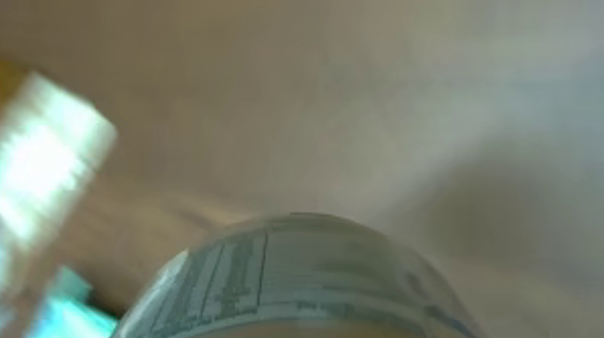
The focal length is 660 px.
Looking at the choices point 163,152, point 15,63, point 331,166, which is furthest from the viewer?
point 15,63

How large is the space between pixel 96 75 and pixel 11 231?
0.10 meters

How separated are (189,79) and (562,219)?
210mm

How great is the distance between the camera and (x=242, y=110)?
0.36 m

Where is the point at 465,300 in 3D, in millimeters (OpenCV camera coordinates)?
(80, 64, 319)

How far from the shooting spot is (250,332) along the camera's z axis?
0.07m

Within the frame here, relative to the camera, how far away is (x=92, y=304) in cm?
38.5

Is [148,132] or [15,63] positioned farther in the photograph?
[15,63]

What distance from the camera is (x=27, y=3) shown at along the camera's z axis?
1.336 feet

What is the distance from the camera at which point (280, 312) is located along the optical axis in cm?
7.7

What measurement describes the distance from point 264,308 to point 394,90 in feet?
0.88

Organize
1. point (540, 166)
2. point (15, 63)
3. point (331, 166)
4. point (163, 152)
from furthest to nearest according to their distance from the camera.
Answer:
point (15, 63) > point (163, 152) > point (331, 166) > point (540, 166)

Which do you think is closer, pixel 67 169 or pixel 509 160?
pixel 509 160

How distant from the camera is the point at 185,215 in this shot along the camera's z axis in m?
0.37

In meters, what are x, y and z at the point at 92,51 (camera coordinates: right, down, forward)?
(-0.124, -0.070, 0.391)

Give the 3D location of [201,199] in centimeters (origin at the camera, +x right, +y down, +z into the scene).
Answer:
(-5.5, 1.7, 36.5)

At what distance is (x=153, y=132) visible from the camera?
1.235 ft

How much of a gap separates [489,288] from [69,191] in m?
0.24

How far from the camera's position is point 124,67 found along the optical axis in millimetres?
384

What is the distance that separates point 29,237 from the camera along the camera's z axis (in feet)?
1.28

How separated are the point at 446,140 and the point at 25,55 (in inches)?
10.29

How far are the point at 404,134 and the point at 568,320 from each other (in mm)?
118
